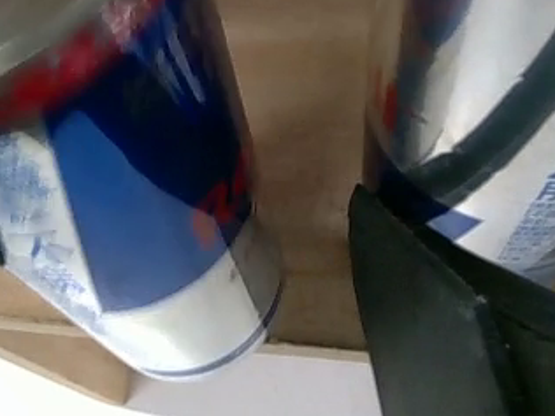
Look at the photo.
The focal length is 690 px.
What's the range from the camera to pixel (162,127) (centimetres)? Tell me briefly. The camera is separated from pixel (162,127) by 8.7 cm.
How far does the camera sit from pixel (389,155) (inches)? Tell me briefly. In this image, the depth of pixel (389,155) is roughly 4.8 in.
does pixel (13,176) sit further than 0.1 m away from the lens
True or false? false
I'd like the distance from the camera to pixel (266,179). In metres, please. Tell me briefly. Measured from the camera, pixel (266,179) is 0.202 m away.
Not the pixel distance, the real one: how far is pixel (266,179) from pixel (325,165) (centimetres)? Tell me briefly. The actual distance between pixel (266,179) and pixel (325,165) is close to 1.8 cm.
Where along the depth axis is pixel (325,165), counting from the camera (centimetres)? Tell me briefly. The camera sees pixel (325,165) at a depth of 20.2 cm.
